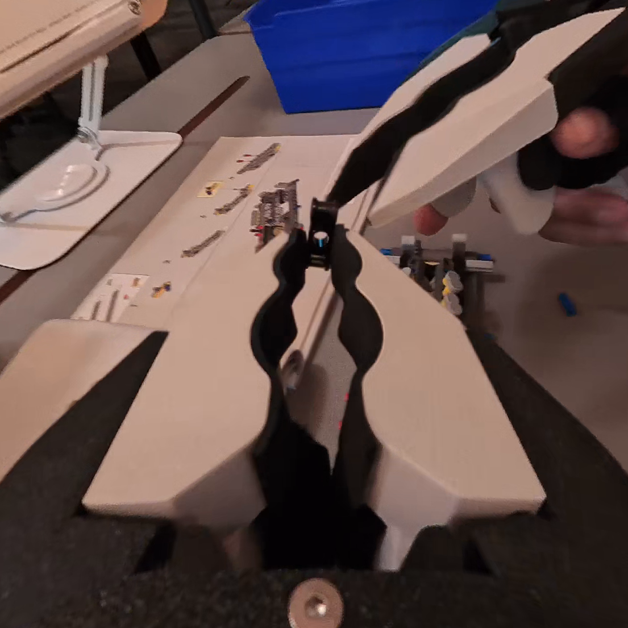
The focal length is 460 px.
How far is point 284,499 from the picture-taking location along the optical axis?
0.223 m

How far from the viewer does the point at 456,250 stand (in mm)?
287

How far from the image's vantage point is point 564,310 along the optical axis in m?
0.257

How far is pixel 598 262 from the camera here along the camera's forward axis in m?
0.273

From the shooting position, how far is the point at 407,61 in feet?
1.349

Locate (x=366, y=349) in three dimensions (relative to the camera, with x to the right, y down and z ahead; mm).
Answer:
(12, 7, 101)

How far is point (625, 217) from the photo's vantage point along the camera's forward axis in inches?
7.54

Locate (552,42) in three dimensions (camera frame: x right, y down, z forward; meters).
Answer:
(0.077, -0.088, 0.141)

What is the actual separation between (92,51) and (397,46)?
0.868 ft

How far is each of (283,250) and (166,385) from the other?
0.050m

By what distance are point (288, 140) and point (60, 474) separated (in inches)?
16.97

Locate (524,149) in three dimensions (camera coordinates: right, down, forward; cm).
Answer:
(7.1, -5.6, 14.8)

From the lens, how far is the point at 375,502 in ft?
0.245

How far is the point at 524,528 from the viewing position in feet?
0.206

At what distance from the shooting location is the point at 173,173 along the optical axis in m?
0.465
